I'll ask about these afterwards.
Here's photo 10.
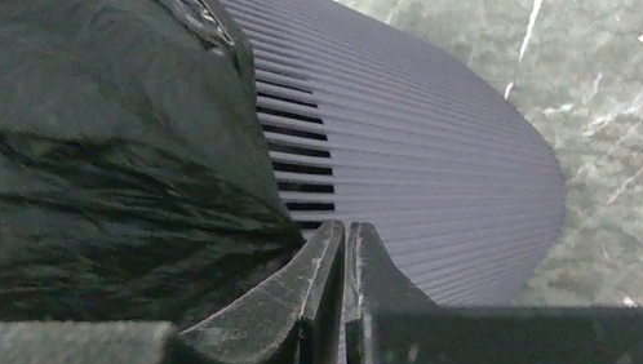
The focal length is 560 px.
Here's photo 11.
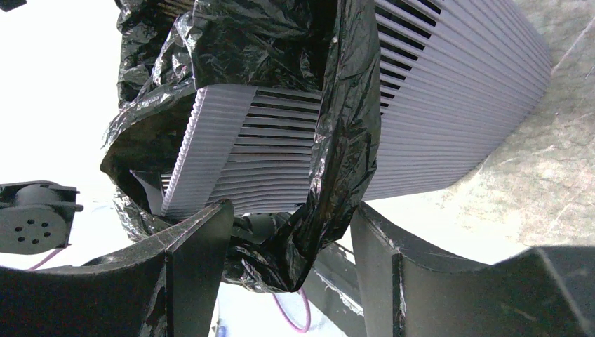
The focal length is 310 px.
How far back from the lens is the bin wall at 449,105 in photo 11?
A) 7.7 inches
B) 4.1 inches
A
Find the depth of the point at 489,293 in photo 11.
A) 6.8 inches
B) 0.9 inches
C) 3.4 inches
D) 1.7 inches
D
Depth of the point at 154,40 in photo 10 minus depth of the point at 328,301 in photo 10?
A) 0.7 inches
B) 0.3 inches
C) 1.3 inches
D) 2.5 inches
C
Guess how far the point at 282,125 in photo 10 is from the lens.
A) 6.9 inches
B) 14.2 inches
A
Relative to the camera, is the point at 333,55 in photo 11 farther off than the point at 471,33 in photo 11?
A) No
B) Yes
A
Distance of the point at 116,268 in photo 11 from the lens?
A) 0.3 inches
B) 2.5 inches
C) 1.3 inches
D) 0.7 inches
B
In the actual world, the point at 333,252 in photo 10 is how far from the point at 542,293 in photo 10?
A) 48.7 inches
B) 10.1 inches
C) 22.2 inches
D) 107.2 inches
B
